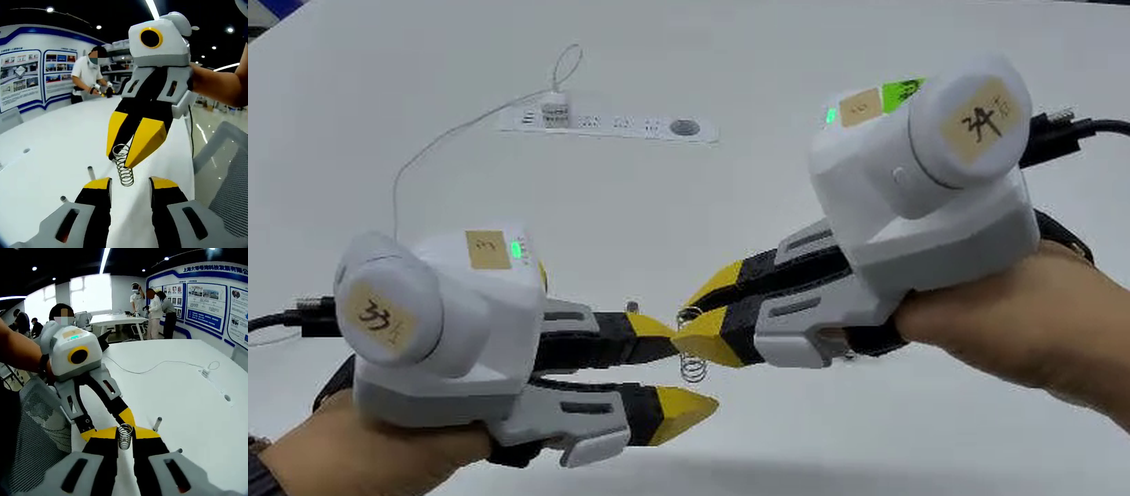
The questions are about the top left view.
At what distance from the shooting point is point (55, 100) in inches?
80.35

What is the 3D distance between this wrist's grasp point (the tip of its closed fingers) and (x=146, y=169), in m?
0.188

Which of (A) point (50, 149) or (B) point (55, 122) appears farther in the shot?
(B) point (55, 122)

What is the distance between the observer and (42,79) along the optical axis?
63.54 inches

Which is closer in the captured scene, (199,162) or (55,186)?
(55,186)

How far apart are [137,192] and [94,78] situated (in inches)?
59.38

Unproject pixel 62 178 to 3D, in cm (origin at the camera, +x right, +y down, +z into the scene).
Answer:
(-17.0, 14.5, 23.8)

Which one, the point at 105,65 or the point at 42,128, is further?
the point at 105,65

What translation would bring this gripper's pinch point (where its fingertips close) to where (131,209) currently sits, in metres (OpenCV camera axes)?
(0.006, 0.109, 0.057)

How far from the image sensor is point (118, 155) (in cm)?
9.4

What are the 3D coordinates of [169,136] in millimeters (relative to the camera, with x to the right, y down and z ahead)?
(202, 55, 452)

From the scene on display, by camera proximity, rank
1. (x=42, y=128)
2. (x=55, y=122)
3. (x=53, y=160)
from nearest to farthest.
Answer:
(x=53, y=160)
(x=42, y=128)
(x=55, y=122)

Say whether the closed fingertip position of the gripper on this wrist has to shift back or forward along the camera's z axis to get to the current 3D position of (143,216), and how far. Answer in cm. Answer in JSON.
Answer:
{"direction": "forward", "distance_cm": 3.8}

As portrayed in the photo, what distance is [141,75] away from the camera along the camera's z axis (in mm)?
134

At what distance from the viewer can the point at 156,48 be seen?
10.1cm

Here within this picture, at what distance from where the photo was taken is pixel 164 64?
0.117m

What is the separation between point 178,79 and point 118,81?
118.29 inches

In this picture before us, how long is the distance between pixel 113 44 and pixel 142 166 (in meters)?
2.701

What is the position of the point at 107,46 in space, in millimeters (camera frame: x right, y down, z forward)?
(-423, -1879, 2161)

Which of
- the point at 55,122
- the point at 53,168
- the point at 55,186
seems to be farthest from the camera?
the point at 55,122

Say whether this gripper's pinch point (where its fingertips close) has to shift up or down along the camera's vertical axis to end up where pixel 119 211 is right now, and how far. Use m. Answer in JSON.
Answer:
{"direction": "down", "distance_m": 0.111}

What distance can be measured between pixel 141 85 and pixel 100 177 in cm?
24.0

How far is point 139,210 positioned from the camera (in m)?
0.167

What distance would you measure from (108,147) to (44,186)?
25.7 centimetres

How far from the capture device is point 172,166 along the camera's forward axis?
28.3cm

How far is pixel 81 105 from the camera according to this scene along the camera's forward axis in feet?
3.743

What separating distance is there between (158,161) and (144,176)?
2.92 inches
